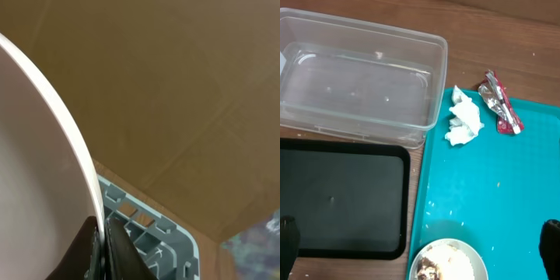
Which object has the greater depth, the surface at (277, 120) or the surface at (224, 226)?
surface at (224, 226)
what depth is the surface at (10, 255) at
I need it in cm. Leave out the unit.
12
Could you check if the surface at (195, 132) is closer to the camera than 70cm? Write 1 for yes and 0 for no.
1
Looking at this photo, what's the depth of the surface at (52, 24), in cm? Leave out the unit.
46
